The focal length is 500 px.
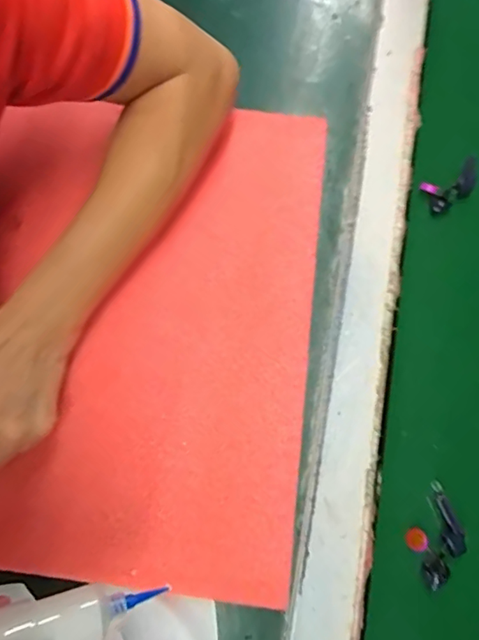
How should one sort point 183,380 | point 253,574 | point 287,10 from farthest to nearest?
point 287,10
point 183,380
point 253,574

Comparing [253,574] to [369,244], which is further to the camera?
[369,244]

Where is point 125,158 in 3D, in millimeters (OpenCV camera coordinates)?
(-73, -103, 321)

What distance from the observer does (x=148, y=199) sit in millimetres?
329

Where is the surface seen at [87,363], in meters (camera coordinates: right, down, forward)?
(-0.100, 0.029, 0.329)

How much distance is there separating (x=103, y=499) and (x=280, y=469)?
110 mm

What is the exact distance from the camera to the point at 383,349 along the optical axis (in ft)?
1.133

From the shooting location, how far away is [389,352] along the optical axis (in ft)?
1.134

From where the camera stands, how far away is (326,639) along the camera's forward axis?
0.292 m

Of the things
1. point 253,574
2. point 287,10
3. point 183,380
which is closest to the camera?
point 253,574

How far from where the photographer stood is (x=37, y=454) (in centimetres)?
31.4

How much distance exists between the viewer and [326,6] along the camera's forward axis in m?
0.441

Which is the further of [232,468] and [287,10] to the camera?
[287,10]

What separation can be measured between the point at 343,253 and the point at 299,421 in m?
0.128

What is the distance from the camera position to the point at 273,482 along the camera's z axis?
30.9 centimetres

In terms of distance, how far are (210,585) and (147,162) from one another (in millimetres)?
260

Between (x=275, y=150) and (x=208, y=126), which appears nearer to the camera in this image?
(x=208, y=126)

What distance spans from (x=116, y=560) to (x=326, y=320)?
0.202 m

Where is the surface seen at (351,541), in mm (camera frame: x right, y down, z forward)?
(68, 136, 308)

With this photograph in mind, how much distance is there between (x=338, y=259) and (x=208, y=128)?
12.9 cm

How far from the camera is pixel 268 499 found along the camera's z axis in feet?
1.001

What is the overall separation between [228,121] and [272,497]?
275 millimetres

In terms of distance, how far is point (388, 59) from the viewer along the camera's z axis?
1.383 feet
